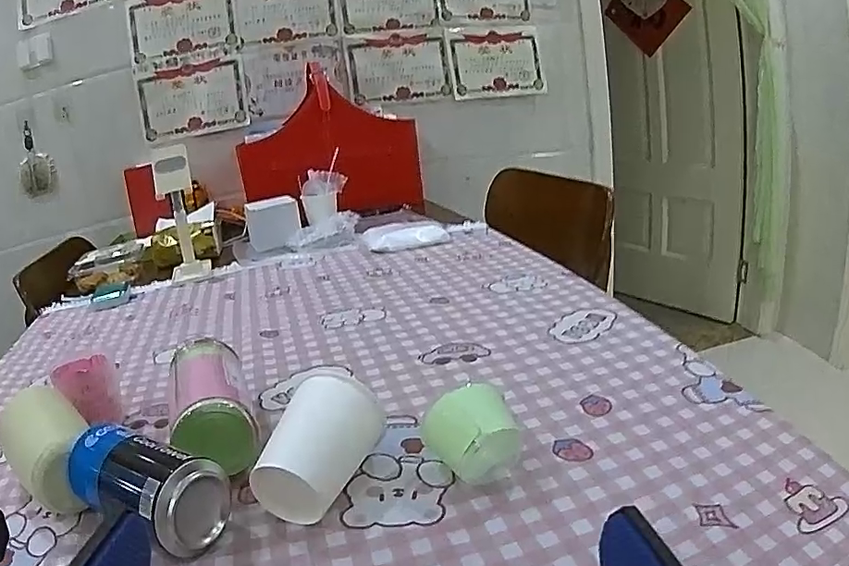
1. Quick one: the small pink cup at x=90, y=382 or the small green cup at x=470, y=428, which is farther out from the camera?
the small pink cup
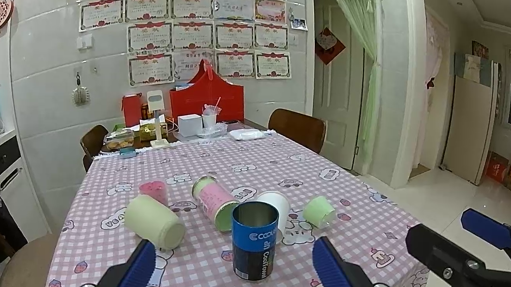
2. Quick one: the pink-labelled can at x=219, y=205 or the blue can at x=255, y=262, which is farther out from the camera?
the pink-labelled can
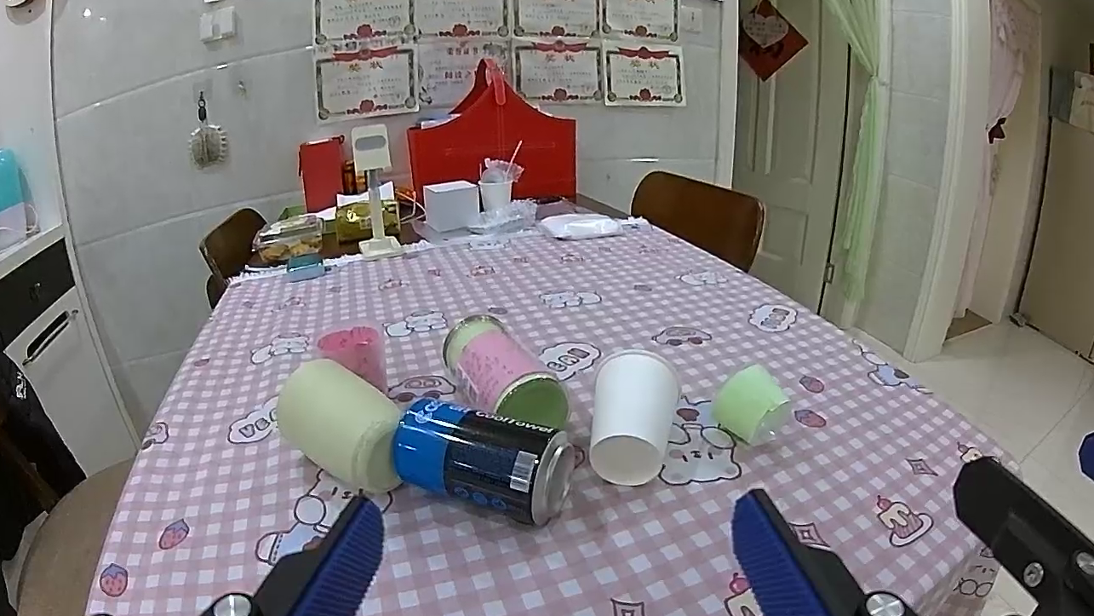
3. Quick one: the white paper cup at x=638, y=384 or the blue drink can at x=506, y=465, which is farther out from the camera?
the white paper cup
